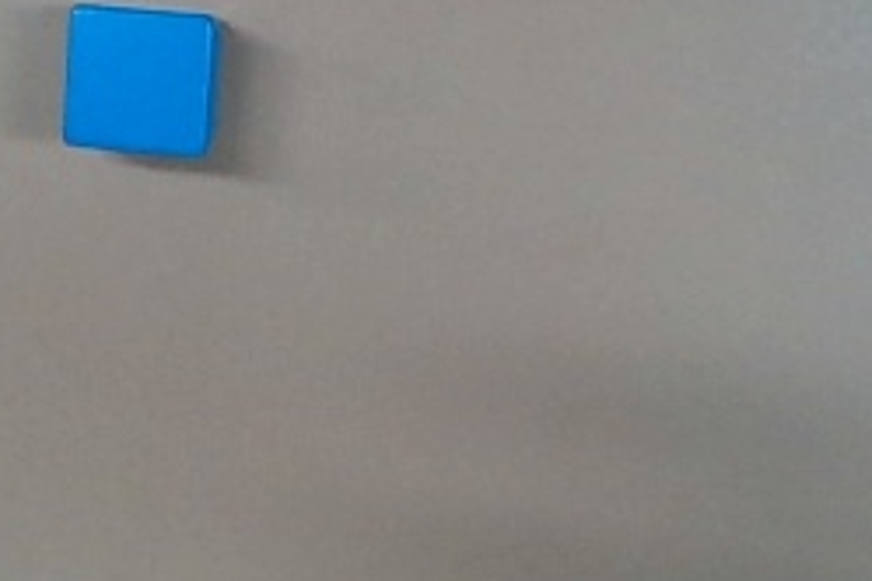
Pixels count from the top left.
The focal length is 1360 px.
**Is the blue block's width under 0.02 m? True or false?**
False

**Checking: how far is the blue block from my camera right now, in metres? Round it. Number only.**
0.46

